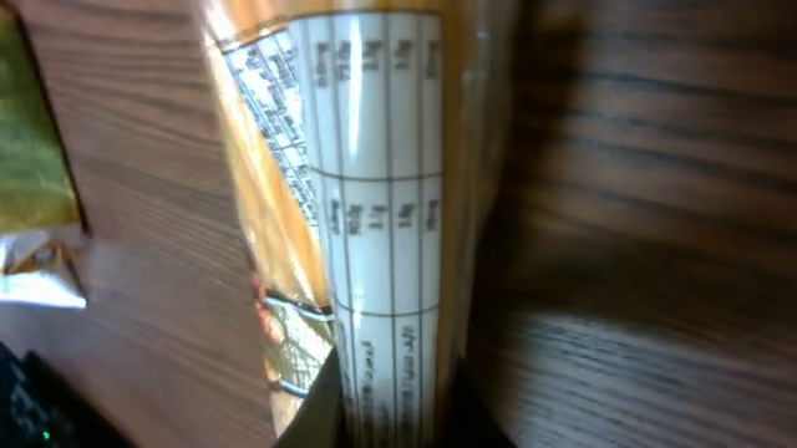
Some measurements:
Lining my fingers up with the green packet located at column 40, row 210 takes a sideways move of 0.19 m left.
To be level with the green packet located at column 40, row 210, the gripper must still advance 0.13 m.
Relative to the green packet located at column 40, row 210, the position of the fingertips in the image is lower.
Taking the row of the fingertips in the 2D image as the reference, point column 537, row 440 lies below it.
